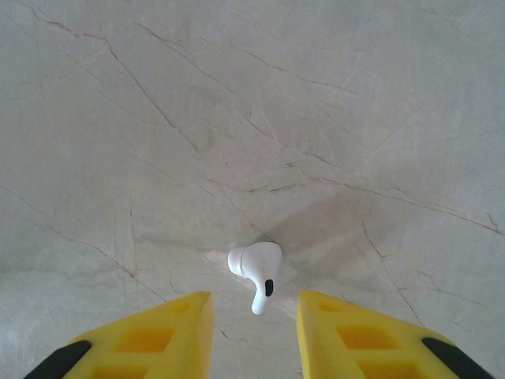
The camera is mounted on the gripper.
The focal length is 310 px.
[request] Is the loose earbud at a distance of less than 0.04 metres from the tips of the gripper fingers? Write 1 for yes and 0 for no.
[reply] 1
